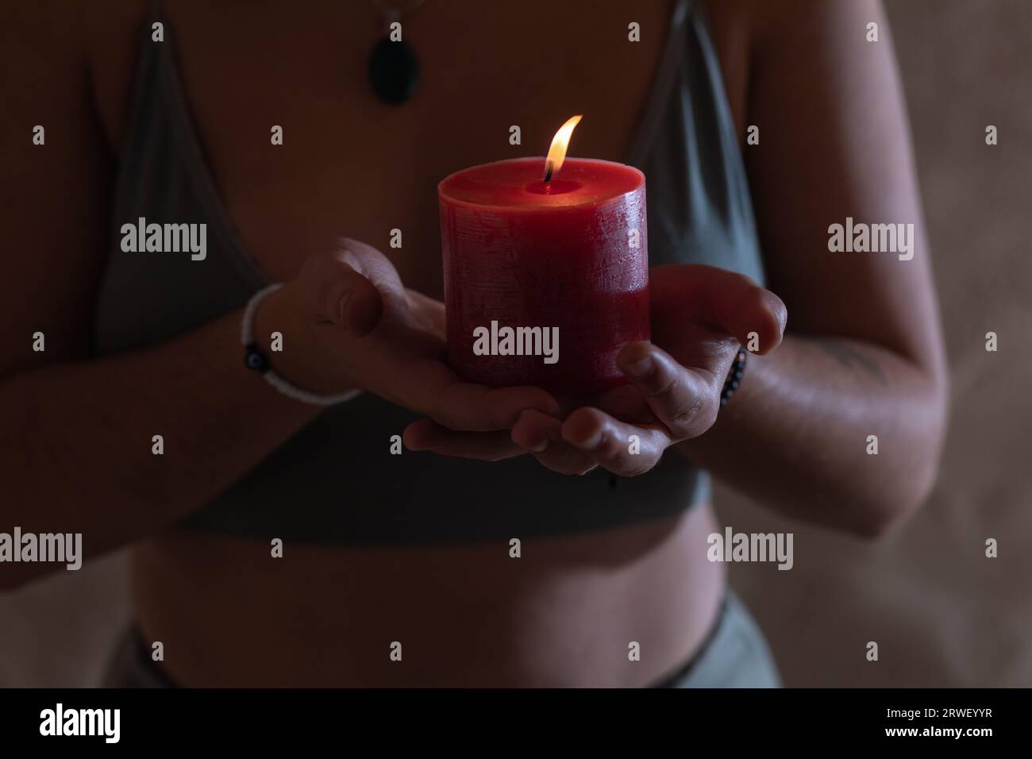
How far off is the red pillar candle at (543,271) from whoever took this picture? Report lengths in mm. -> 533 mm
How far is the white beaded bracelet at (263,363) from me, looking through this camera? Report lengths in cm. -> 65.8 cm
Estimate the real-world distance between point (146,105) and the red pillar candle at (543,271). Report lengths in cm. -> 27.5 cm
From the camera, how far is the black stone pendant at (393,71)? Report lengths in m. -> 0.717 m
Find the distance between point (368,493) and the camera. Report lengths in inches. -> 29.3 in
